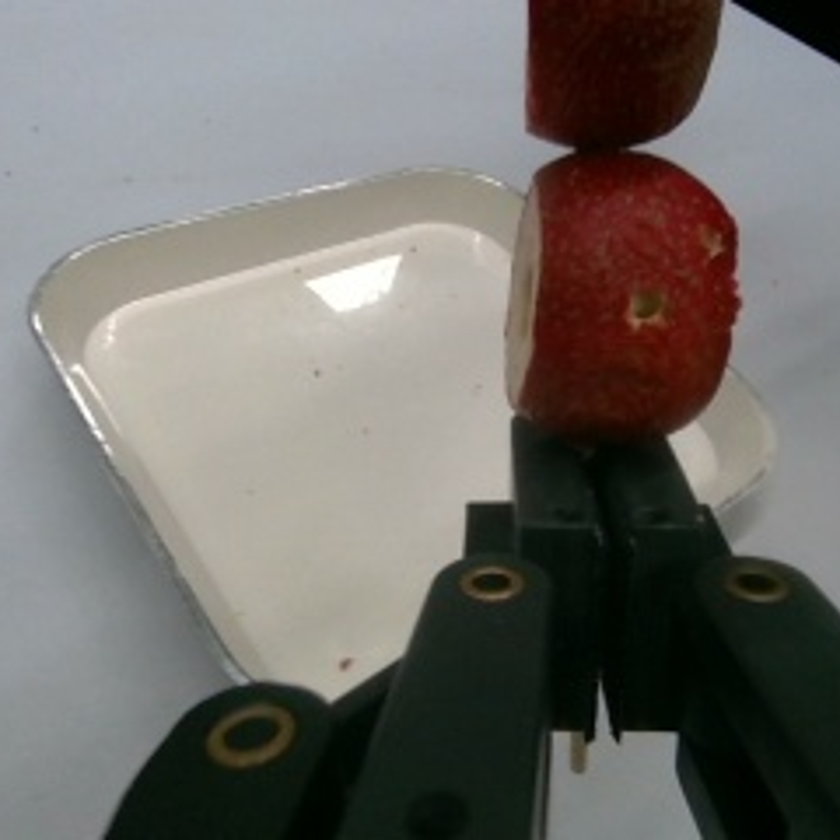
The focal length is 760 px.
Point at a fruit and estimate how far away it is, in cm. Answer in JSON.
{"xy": [621, 313], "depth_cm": 8.0}
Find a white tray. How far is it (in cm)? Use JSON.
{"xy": [271, 334], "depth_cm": 20.9}
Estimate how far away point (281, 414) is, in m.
0.191
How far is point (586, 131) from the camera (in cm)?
8.5
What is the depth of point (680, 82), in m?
0.081
